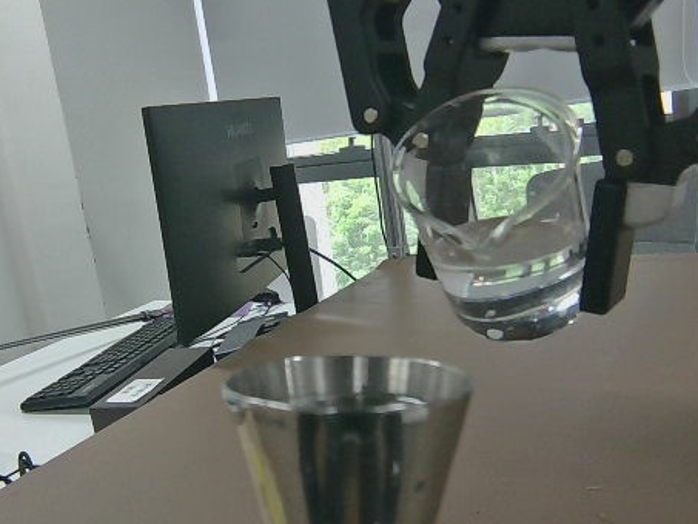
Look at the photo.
camera depth of the spot at pixel (x=224, y=287): 41.7 inches
the spot at pixel (x=162, y=453) range from camera: 27.7 inches
camera depth of the spot at pixel (x=162, y=39): 107.2 inches
the spot at pixel (x=108, y=127) depth value: 97.1 inches
depth margin the spot at pixel (x=177, y=276) over the spot at pixel (x=336, y=517): 31.8 inches
distance camera to the spot at pixel (x=609, y=407): 27.1 inches
